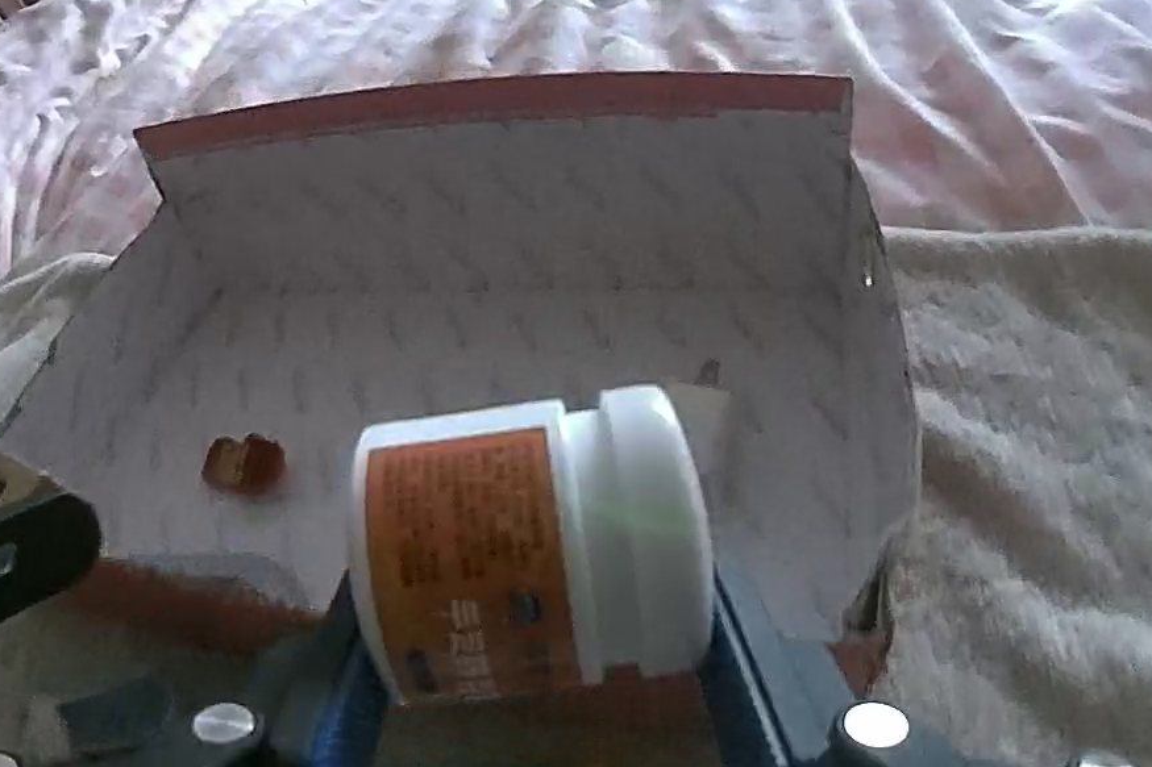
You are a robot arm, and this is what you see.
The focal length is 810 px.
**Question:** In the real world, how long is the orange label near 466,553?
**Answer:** The real-world length of the orange label near 466,553 comes to approximately 3.2 centimetres.

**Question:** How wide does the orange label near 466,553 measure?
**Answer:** The width of the orange label near 466,553 is 2.2 centimetres.

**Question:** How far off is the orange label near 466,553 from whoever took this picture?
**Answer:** Relative to the camera, the orange label near 466,553 sits at a depth of 9.0 centimetres.

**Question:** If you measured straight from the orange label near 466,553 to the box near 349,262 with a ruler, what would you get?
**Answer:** The direct distance between the orange label near 466,553 and the box near 349,262 works out to 25.0 centimetres.

